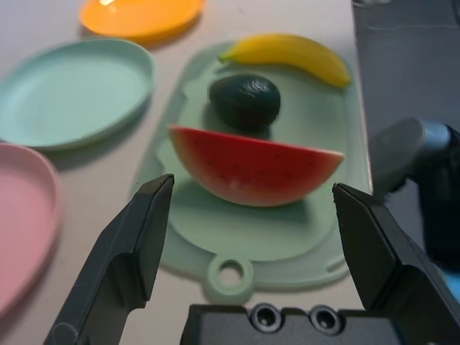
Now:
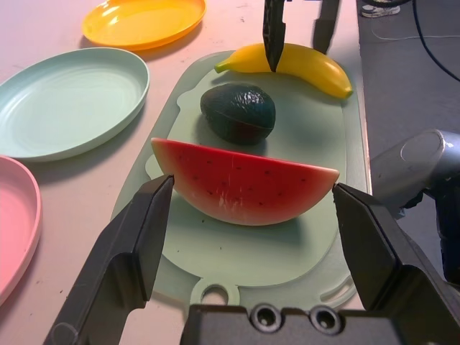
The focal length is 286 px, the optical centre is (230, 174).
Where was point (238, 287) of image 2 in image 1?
[252, 261]
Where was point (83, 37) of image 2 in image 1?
[83, 26]
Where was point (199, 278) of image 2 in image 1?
[214, 254]
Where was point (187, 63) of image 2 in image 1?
[190, 53]
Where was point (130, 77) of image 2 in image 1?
[134, 67]
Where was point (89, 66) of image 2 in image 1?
[93, 56]
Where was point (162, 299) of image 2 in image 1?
[181, 274]
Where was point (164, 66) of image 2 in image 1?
[167, 56]
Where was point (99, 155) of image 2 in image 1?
[110, 143]
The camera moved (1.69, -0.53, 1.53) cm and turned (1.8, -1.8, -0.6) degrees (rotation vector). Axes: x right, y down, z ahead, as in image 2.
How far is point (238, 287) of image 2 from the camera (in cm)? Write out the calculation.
Same point in image 1: (252, 261)
Lens distortion: small
Corrected for the turn = (252, 261) rotated by (-1.8, 1.8, 0.6) degrees = (260, 271)
Parallax in x = 260 - 238 = 22 px
Pixels from centre = 260 - 230 = 30 px
Depth = (focal length * move right - pixels from centre * move ahead) / parallax = (286 * 1.69 - 30 * 1.53) / 22 = (483.34 - 45.9) / 22 = 437.44 / 22 = 19.9 cm
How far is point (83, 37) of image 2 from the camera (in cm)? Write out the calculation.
Same point in image 1: (83, 26)
Lens distortion: small
Corrected for the turn = (83, 26) rotated by (-1.8, 1.8, 0.6) degrees = (98, 38)
Parallax in x = 98 - 83 = 15 px
Pixels from centre = 98 - 230 = -132 px
Depth = (focal length * move right - pixels from centre * move ahead) / parallax = (286 * 1.69 - (-132) * 1.53) / 15 = (483.34 - (-201.96)) / 15 = 685.3 / 15 = 45.7 cm
